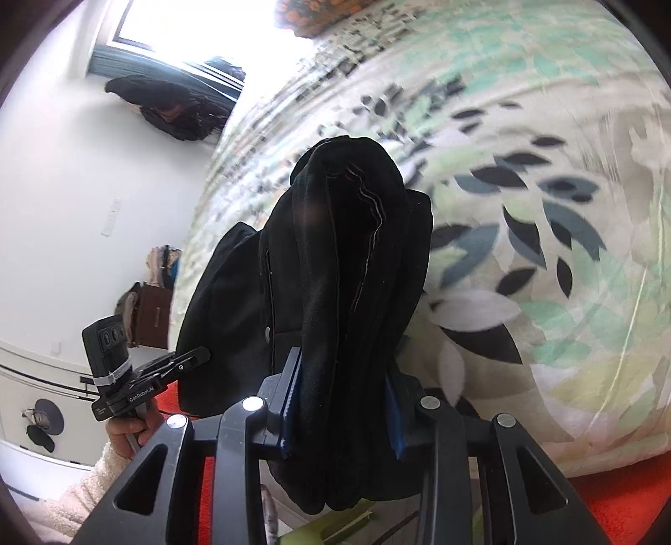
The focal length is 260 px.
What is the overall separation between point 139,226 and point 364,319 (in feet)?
7.71

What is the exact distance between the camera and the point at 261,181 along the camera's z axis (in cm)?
45.4

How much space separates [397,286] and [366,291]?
0.01 metres

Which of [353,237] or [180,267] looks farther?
[180,267]

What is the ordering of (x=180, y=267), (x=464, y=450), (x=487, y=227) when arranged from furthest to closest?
(x=180, y=267), (x=487, y=227), (x=464, y=450)

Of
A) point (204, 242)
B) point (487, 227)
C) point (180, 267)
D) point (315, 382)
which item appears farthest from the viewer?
point (180, 267)

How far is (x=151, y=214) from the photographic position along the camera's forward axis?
5.682ft

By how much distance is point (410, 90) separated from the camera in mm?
249

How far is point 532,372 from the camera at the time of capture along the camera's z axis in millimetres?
113

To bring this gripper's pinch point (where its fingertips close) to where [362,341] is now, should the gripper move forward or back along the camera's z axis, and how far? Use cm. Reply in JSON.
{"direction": "back", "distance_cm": 2.6}

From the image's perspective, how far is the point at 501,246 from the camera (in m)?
0.14

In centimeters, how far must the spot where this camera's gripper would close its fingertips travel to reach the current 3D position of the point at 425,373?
6.8

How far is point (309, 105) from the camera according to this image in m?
0.43

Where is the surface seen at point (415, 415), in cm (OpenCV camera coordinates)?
(2.4, 4.1, 7.3)

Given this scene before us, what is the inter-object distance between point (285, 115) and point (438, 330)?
57.2 cm

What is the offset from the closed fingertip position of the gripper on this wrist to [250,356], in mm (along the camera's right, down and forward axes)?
(-83, 27, 96)

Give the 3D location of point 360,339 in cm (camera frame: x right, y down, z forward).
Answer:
(0.9, 2.1, 10.3)

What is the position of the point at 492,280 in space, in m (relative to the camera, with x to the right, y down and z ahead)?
(0.098, -0.005, 0.145)

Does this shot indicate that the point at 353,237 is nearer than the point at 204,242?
Yes

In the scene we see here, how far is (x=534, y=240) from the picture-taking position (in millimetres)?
129

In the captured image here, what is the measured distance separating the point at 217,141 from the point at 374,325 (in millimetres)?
3050

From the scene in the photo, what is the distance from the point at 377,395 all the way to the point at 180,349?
0.897ft

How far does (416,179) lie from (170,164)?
261.6 cm

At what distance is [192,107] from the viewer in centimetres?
170.0

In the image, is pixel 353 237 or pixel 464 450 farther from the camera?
pixel 353 237

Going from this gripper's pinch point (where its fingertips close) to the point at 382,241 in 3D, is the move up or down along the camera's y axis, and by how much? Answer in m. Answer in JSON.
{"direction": "up", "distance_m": 0.055}

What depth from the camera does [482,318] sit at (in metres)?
0.14
